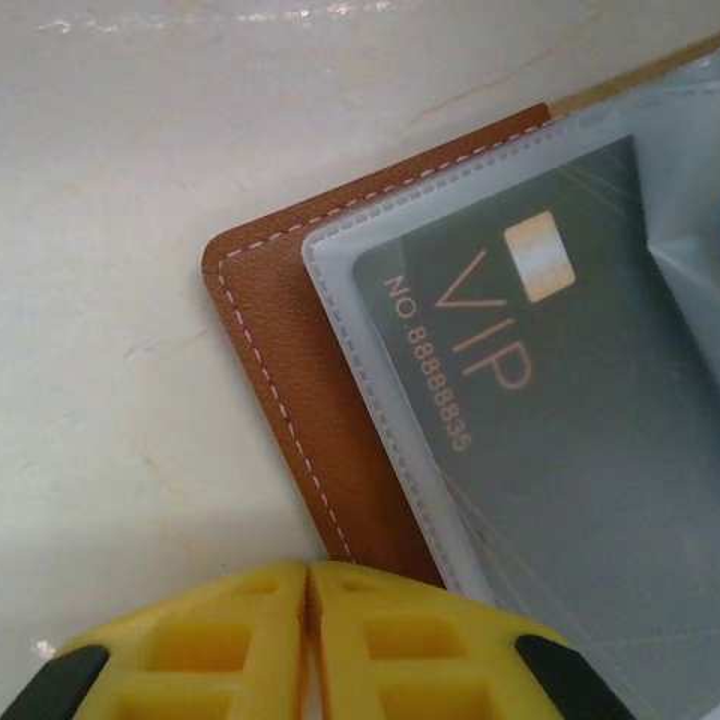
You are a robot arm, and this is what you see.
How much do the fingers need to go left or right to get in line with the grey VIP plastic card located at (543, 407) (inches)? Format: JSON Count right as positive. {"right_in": 1.3}
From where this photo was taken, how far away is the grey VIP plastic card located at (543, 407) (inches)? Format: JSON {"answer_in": 3.3}
